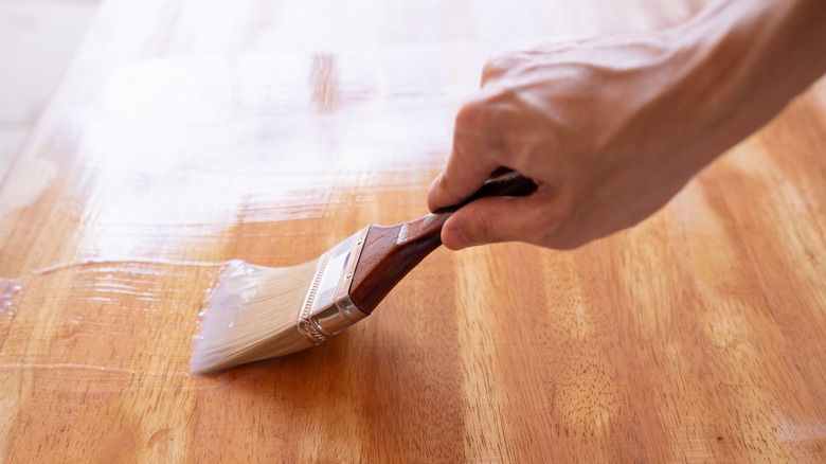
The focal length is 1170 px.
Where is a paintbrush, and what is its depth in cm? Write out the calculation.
Location: (321, 287)
Edges: (194, 351), (531, 182)
Size in pixels = √((531 − 194)² + (351 − 182)²) = 377 px
Physical size ≈ 17.0 cm
Distance = focal length × physical size ÷ size in pixels = 1170 × 17.0 ÷ 377 = 52.8 cm
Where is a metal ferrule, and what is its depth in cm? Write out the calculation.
Location: (333, 292)
Edges: (313, 343), (367, 226)
Size in pixels = √((367 − 313)² + (343 − 226)²) = 129 px
Physical size ≈ 5.8 cm
Distance = focal length × physical size ÷ size in pixels = 1170 × 5.8 ÷ 129 = 52.6 cm
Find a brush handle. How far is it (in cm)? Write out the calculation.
Location: (415, 242)
Edges: (349, 290), (517, 174)
Size in pixels = √((517 − 349)² + (290 − 174)²) = 204 px
Physical size ≈ 9.0 cm
Distance = focal length × physical size ÷ size in pixels = 1170 × 9.0 ÷ 204 = 51.6 cm
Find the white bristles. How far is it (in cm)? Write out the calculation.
Location: (252, 316)
Edges: (191, 370), (317, 260)
Size in pixels = √((317 − 191)² + (370 − 260)²) = 167 px
Physical size ≈ 7.8 cm
Distance = focal length × physical size ÷ size in pixels = 1170 × 7.8 ÷ 167 = 54.6 cm
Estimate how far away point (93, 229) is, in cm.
59.7
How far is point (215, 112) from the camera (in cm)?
66.1
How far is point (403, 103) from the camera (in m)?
0.665
